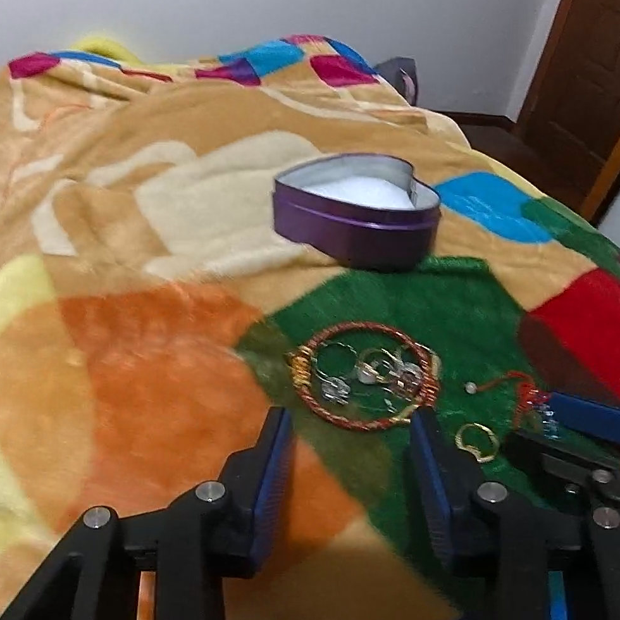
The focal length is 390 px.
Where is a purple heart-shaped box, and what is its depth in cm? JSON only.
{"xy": [359, 236], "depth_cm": 20.6}
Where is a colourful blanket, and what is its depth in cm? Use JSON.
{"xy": [121, 302], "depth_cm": 16.1}
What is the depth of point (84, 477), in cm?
9.2
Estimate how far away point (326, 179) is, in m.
0.252
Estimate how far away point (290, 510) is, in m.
0.113
